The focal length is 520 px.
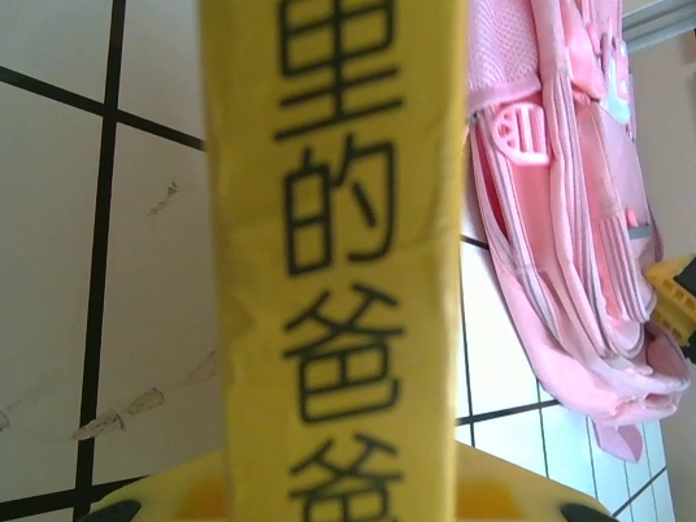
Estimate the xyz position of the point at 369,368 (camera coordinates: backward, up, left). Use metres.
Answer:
(-0.047, -0.010, -0.002)

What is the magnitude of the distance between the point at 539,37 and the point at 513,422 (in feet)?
0.730

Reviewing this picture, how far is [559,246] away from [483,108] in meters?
0.090

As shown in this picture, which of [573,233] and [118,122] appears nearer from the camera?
[118,122]

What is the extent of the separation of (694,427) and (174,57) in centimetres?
75.5

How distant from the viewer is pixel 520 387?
32.2 centimetres

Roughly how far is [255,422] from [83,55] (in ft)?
0.433

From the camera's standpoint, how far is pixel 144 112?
151 mm

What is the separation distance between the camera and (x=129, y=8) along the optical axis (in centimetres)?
15.2

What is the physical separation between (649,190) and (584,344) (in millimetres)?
508

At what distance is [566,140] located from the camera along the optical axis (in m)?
0.287

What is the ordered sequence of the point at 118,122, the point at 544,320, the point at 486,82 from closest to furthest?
the point at 118,122 < the point at 486,82 < the point at 544,320

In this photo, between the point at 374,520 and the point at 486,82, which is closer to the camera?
the point at 374,520

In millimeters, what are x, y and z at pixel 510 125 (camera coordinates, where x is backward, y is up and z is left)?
(-280, 74, -89)

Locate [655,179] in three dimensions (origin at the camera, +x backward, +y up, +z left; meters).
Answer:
(-0.726, 0.115, -0.435)

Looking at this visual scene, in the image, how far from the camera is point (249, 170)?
46 millimetres

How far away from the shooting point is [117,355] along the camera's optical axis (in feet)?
0.437

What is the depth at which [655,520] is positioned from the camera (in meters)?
0.536

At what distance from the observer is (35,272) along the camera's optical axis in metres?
0.121

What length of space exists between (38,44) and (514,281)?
0.868ft

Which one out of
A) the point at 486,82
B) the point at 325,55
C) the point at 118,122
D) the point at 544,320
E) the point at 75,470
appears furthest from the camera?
the point at 544,320

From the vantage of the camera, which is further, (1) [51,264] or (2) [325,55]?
(1) [51,264]

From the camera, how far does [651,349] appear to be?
405 mm
